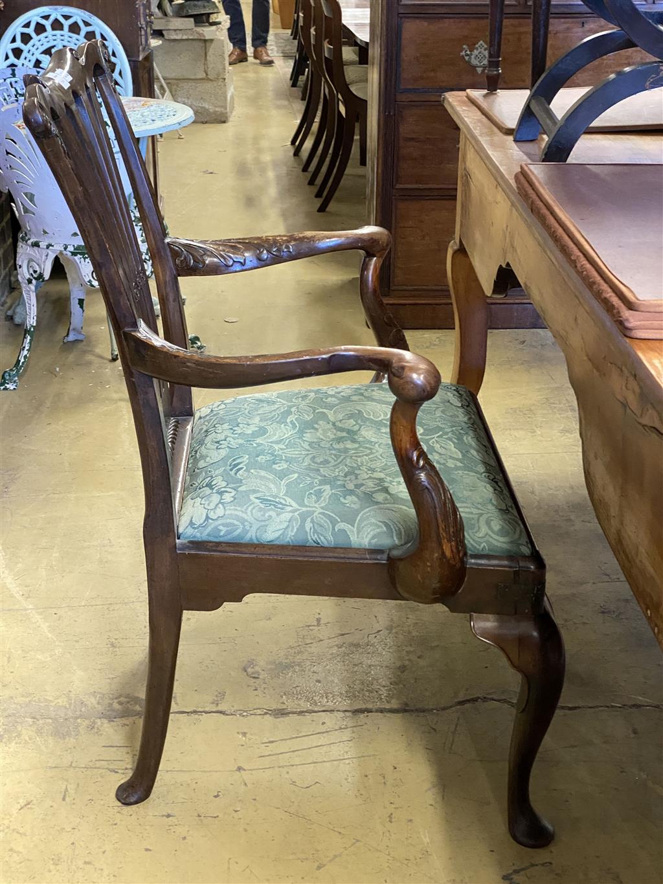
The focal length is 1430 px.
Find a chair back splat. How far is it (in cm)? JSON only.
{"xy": [116, 236], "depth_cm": 175.0}
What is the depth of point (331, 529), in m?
1.79
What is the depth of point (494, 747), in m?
2.09
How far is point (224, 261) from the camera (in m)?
2.02
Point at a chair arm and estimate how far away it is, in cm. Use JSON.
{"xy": [410, 455], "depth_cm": 167.5}
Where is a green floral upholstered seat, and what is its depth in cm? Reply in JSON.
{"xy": [338, 471], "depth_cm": 187.1}
